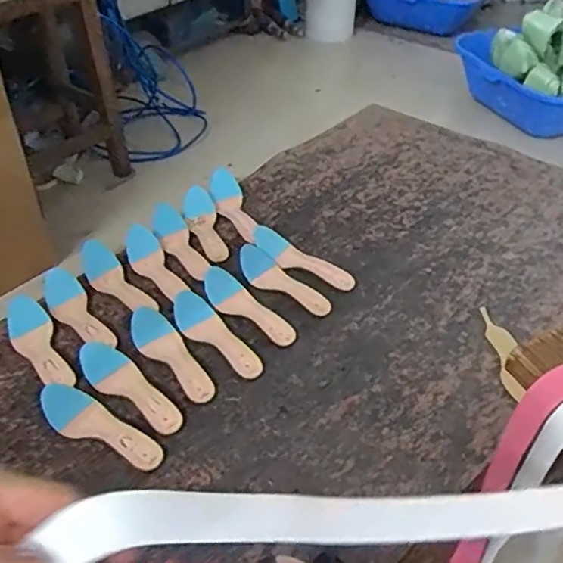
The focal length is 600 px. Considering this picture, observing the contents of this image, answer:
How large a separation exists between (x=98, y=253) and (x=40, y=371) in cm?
30.8

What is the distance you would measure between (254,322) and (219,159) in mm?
660

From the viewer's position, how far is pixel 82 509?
0.23m

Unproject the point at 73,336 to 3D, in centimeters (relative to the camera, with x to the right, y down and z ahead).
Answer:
(-39.8, 10.5, 114.8)

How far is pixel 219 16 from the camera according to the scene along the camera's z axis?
237.3 centimetres

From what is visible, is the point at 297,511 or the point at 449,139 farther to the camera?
the point at 449,139

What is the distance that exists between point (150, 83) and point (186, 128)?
7.44 inches

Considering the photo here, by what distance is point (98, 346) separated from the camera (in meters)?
1.10

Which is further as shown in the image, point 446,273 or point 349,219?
point 349,219

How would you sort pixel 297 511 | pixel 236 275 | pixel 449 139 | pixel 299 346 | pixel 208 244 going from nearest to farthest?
1. pixel 297 511
2. pixel 299 346
3. pixel 236 275
4. pixel 208 244
5. pixel 449 139

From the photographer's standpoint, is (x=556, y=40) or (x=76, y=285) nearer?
(x=76, y=285)

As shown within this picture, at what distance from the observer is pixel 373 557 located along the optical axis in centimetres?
84.2

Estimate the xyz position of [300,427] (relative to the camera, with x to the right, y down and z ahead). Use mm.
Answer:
(31, 245, 1014)

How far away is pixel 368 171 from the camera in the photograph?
65.78 inches

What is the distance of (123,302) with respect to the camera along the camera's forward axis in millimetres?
1234

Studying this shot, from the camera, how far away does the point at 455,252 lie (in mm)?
1380

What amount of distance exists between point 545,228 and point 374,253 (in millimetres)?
435

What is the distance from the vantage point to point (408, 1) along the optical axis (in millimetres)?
2448

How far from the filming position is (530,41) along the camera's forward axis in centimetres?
165.8

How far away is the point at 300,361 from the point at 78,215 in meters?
0.75

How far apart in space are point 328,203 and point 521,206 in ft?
1.59

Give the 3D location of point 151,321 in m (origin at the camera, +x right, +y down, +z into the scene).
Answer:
(-0.243, 0.076, 1.128)

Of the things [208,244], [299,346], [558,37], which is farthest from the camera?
[558,37]
